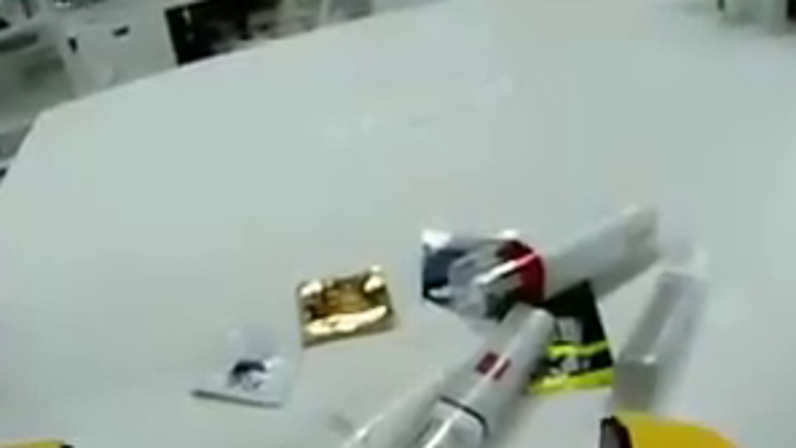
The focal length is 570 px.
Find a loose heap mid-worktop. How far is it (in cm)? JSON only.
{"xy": [478, 401], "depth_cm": 25.9}
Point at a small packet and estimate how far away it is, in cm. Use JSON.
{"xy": [247, 374], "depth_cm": 34.6}
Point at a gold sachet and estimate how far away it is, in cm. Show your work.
Position in the image: (344, 304)
Edge pixels: (298, 316), (390, 296)
Apparent size = √((390 - 298)² + (316 - 296)²) = 94 px
Actual size ≈ 6.6 cm
Depth = focal length × actual size / apparent size = 570 × 6.6 / 94 = 40.0 cm
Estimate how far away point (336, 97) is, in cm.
78.2
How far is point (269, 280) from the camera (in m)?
0.435
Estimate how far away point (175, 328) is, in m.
0.402
